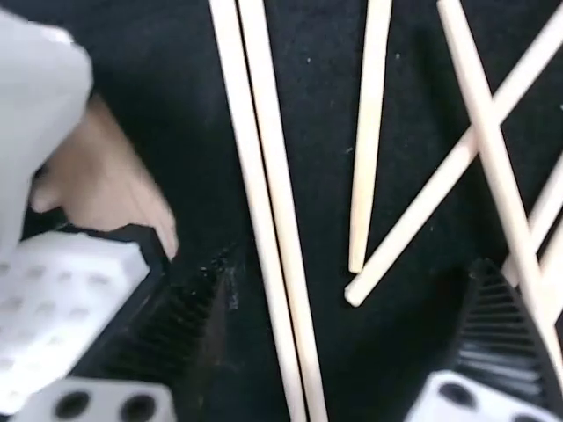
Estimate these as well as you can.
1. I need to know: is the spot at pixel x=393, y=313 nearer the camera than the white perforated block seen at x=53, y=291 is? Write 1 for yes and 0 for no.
0
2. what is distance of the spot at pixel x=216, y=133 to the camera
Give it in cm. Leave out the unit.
11.3
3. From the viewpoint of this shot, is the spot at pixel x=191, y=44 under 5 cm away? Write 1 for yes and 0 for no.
0
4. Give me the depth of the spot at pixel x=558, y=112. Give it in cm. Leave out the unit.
10.8
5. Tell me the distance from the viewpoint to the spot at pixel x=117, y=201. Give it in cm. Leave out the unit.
11.8
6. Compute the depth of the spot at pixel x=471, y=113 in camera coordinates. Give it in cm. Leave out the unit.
10.7
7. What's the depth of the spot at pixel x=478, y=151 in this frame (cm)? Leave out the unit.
11.0
